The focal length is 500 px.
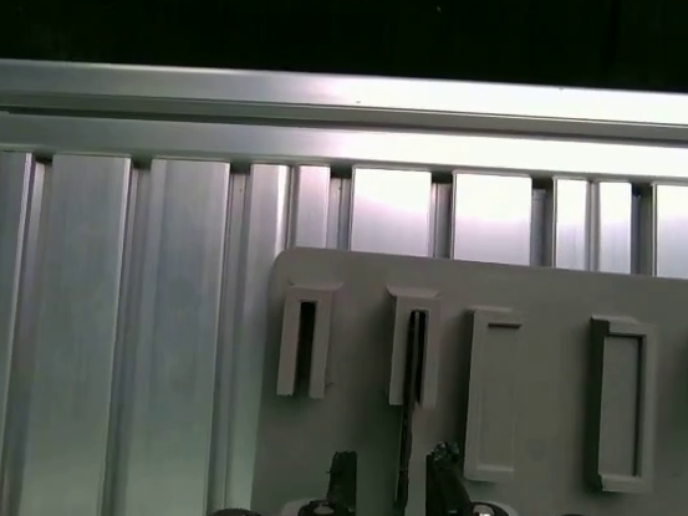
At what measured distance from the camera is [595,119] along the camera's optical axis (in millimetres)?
190

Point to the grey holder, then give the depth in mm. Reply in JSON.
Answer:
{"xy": [536, 294], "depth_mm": 182}

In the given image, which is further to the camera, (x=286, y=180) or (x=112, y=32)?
(x=112, y=32)

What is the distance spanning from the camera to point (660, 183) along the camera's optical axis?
0.192 metres

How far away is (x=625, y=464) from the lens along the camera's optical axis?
17.1cm

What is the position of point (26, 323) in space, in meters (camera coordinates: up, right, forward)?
(-0.025, -0.121, 0.188)

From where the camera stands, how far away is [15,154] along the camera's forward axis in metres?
0.190

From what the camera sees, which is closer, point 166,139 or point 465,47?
point 166,139

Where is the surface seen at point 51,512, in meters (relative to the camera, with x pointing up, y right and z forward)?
(-0.096, -0.110, 0.186)

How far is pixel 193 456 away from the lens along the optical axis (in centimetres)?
18.6

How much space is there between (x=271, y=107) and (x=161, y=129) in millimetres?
44

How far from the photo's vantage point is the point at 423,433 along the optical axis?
0.594 ft

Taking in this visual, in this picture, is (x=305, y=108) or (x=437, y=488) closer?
(x=437, y=488)

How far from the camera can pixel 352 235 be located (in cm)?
18.9

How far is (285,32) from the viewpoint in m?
0.964

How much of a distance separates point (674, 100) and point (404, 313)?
140mm

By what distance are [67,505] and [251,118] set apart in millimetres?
162

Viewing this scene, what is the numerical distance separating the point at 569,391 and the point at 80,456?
0.605 feet
